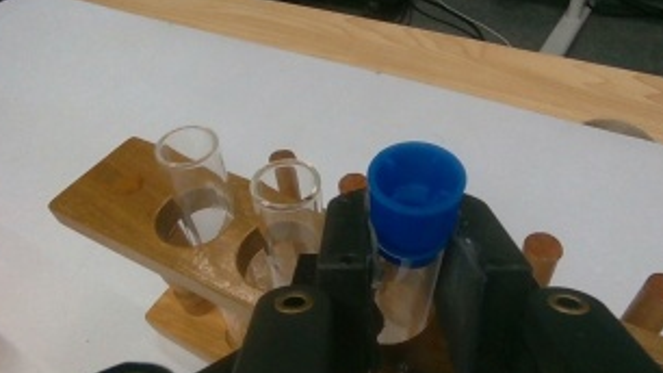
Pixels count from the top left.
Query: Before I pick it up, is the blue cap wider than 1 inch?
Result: no
